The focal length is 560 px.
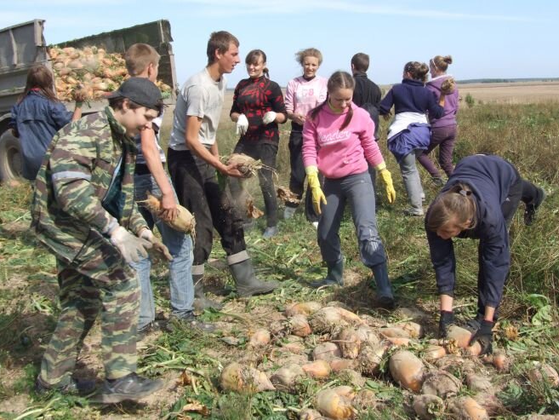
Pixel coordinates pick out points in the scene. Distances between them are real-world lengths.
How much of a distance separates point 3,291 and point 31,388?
180cm

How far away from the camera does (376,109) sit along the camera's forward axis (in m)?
6.34

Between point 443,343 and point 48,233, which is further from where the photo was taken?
point 443,343

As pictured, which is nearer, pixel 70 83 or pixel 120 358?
pixel 120 358

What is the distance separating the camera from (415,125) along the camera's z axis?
646 centimetres

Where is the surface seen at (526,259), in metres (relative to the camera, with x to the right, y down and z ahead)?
(1.77, 0.35, 4.01)

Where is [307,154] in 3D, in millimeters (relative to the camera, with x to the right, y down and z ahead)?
(219, -432, 4375)

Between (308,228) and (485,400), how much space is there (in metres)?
3.64

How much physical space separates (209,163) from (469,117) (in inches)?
441

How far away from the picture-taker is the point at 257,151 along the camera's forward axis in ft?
19.7

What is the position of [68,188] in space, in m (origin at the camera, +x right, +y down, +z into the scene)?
(-0.98, -0.10, 2.61)

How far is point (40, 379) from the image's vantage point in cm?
303

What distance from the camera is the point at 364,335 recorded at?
337 centimetres

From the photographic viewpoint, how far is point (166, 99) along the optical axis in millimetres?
8040

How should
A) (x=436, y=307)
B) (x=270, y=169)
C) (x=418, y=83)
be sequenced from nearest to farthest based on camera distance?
1. (x=436, y=307)
2. (x=270, y=169)
3. (x=418, y=83)

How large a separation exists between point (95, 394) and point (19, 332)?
1.09 meters

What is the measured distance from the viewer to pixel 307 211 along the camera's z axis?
6.27 meters

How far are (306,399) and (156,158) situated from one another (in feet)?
5.63

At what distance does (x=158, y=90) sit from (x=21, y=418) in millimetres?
1809

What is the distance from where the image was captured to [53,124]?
5552 millimetres

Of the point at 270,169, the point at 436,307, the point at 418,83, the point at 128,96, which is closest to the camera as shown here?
the point at 128,96

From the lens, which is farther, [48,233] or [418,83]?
[418,83]

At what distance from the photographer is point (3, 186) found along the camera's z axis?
8198 mm
